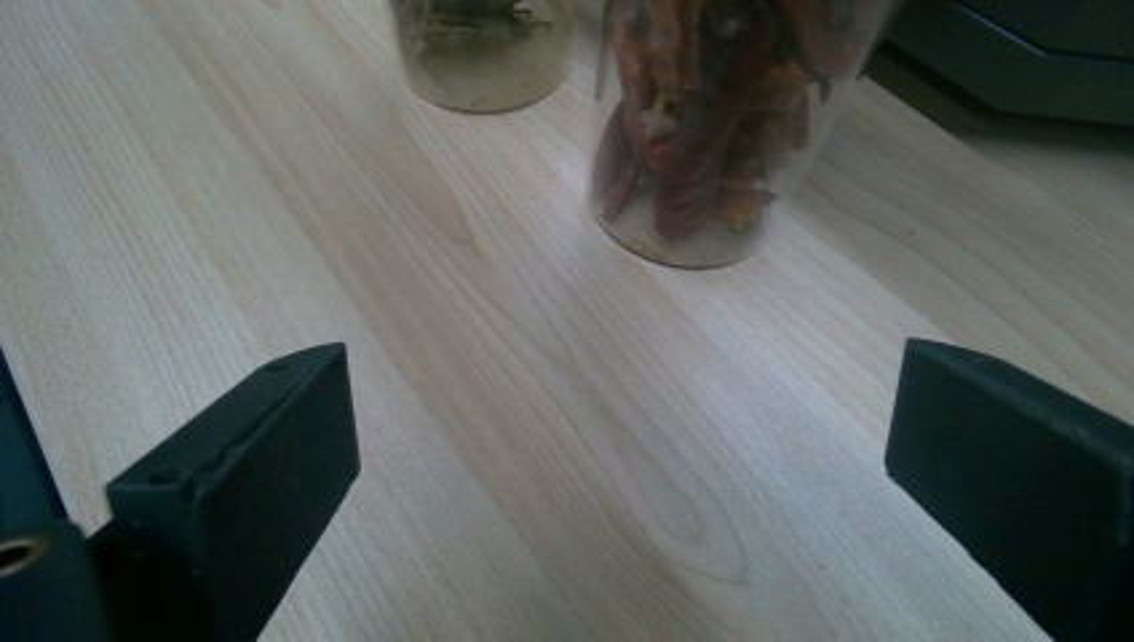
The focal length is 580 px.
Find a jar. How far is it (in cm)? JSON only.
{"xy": [485, 46], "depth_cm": 18.6}
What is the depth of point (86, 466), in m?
0.144
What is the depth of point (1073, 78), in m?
0.175
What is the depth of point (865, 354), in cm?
16.7
